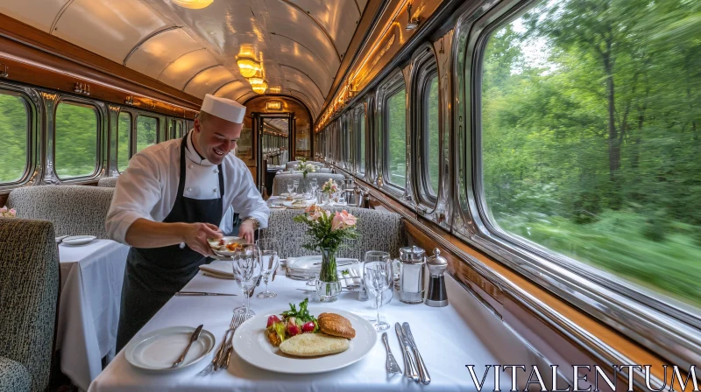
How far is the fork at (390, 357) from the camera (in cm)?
96.1
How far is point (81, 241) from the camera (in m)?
2.70
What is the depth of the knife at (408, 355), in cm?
97.6
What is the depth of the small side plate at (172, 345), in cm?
102.3
